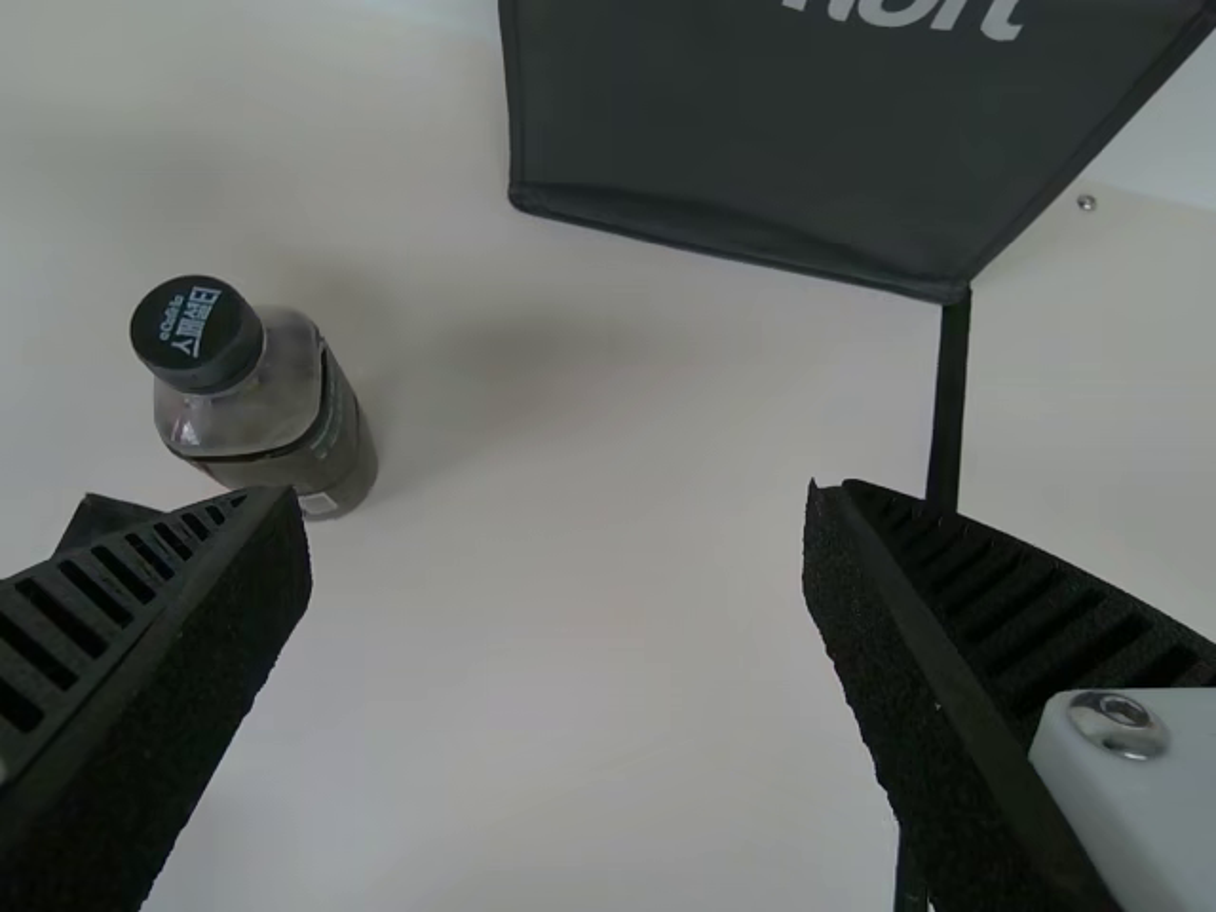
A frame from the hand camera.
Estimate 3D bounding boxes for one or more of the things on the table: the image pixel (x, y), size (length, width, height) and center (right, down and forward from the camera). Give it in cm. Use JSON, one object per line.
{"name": "clear bottle", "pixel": [244, 396], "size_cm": [6.9, 5.4, 16.3], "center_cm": [-14.4, -1.1, 33.0]}

